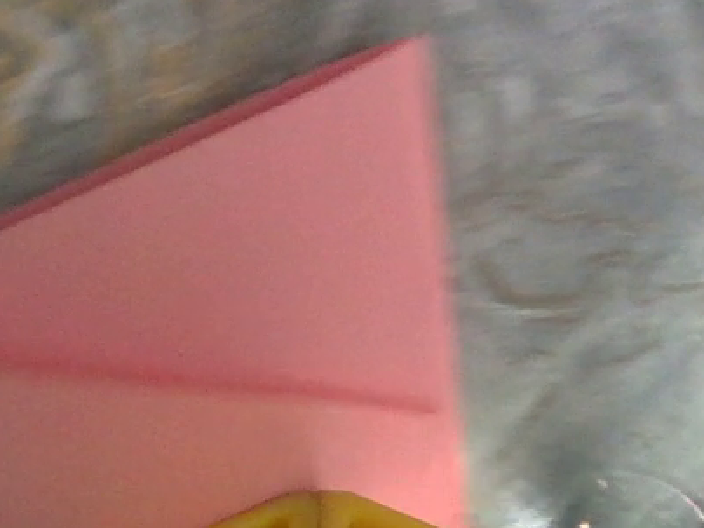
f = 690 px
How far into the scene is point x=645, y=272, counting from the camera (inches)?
7.0 inches.
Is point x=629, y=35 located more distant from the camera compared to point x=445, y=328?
Yes.
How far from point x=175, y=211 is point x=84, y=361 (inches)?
0.7 inches.
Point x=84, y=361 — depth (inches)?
2.6 inches.
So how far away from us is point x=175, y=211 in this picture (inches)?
2.7 inches.
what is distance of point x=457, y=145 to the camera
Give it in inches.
4.2 inches.
